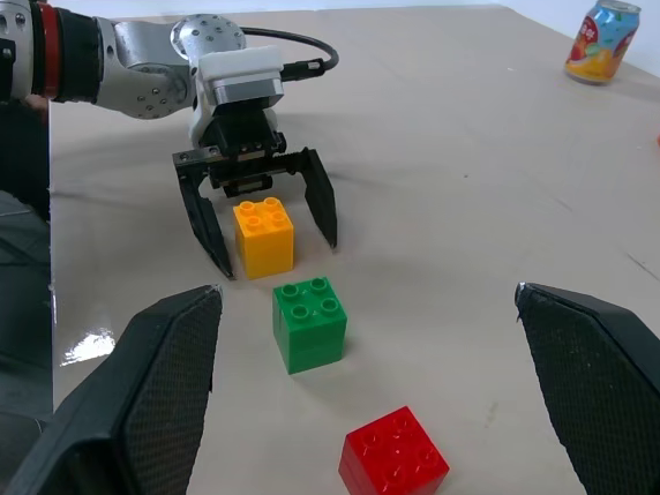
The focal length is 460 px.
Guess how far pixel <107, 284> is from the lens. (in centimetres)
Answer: 27.7
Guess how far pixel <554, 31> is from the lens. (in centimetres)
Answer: 76.8
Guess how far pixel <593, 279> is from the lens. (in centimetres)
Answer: 31.2
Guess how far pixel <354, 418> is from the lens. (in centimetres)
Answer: 22.4
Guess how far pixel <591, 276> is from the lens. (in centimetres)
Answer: 31.4
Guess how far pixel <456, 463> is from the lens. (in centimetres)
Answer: 20.9
